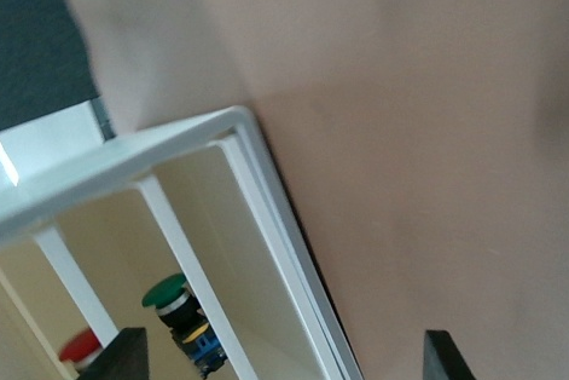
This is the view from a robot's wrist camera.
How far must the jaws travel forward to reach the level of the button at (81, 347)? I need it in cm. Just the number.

18.2

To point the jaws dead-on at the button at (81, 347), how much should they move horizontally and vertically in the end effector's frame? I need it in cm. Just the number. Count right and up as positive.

-16.8, -8.3

